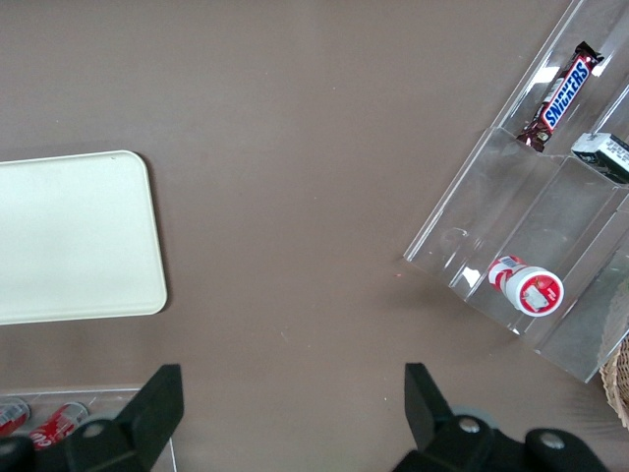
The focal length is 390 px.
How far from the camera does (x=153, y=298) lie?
62.9 centimetres

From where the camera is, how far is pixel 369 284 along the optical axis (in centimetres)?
60.7

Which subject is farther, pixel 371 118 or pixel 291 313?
pixel 291 313

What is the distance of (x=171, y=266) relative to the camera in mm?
621

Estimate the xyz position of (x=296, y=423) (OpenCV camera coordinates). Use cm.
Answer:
(-4.0, 31.8, 65.4)

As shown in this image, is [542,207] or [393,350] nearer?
[542,207]

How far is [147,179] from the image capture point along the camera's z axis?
59.7cm

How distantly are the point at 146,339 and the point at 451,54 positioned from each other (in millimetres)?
640

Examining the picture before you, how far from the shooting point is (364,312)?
615mm

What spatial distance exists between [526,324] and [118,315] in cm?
63.5

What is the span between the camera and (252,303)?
624 millimetres

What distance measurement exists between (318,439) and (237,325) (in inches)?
9.31

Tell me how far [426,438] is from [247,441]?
646mm

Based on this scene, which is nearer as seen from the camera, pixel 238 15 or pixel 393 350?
pixel 238 15

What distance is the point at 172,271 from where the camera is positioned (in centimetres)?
62.3

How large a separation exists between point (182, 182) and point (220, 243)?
10.9 centimetres

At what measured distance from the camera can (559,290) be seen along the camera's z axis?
0.39m

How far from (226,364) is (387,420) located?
0.28 m

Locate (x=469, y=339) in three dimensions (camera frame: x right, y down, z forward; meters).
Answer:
(0.233, 0.167, 0.612)

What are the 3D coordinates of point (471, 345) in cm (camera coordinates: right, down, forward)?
(23.6, 17.7, 61.3)

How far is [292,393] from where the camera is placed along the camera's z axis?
646 mm
